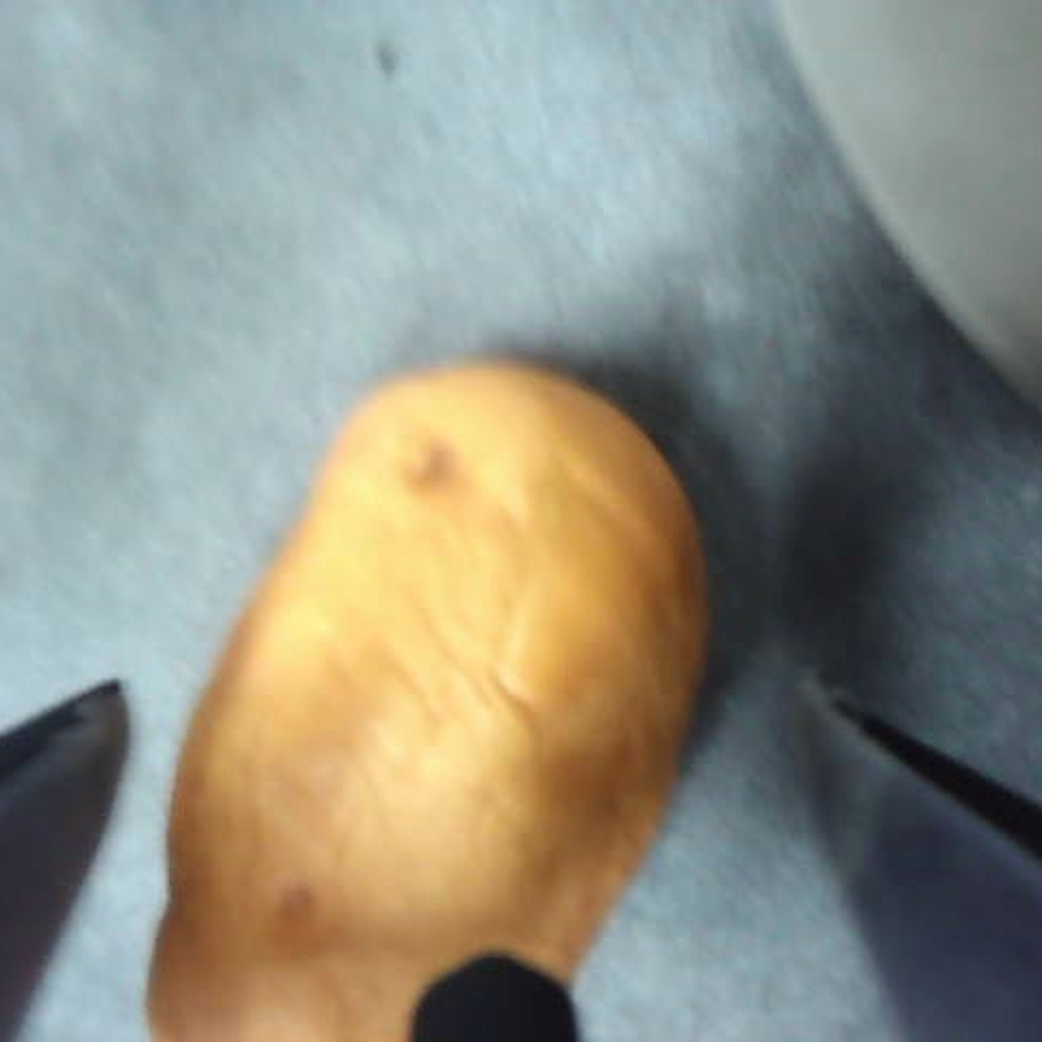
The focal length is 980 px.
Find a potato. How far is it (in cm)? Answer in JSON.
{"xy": [446, 695], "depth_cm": 10.1}
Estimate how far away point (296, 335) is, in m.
0.16
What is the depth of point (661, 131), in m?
0.15
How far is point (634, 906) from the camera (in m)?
0.15
